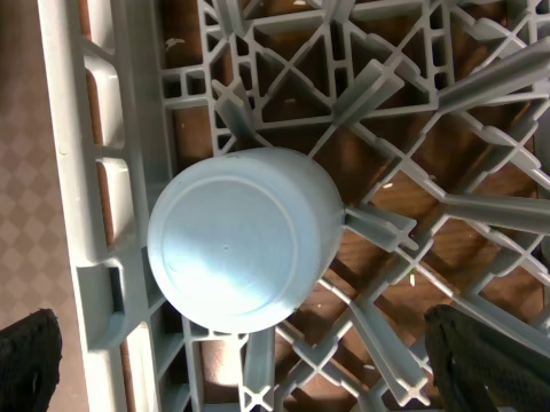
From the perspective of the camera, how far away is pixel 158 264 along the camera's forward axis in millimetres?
117

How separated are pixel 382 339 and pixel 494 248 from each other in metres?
0.104

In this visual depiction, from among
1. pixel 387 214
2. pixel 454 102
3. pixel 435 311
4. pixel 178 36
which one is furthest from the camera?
pixel 178 36

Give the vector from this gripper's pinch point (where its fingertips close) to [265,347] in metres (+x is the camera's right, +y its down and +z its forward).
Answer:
(0.006, 0.025, 0.061)

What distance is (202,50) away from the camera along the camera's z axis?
0.686 ft

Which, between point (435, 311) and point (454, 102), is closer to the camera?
point (435, 311)

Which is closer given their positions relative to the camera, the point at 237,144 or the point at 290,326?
the point at 237,144

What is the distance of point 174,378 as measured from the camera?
7.97 inches

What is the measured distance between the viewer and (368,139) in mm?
200

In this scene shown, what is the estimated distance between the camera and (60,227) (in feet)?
0.713

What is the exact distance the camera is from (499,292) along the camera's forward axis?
0.732 feet

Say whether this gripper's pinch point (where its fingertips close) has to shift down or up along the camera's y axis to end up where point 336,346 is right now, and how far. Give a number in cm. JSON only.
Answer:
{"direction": "down", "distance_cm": 4.0}

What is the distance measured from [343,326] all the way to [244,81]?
5.65 inches

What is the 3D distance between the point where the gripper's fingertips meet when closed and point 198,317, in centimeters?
2.8

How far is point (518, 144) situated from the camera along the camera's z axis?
19.1 centimetres

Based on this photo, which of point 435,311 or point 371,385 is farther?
point 371,385

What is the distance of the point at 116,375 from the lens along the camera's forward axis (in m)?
0.127

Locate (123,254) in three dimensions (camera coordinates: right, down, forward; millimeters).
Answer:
(-60, 19, 140)

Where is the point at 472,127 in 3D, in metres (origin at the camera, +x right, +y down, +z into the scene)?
(0.100, -0.040, 0.201)

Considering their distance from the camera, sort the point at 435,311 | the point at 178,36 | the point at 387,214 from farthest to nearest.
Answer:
the point at 178,36 → the point at 387,214 → the point at 435,311

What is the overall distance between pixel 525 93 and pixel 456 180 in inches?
2.04

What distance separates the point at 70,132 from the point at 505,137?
0.194m

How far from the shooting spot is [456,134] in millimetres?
213

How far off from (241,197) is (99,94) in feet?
0.288

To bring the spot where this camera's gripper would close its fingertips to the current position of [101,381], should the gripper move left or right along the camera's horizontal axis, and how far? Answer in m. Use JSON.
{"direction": "left", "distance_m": 0.050}

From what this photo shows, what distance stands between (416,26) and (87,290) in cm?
19.4

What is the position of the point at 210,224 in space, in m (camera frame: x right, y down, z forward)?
(-0.020, 0.006, 0.114)
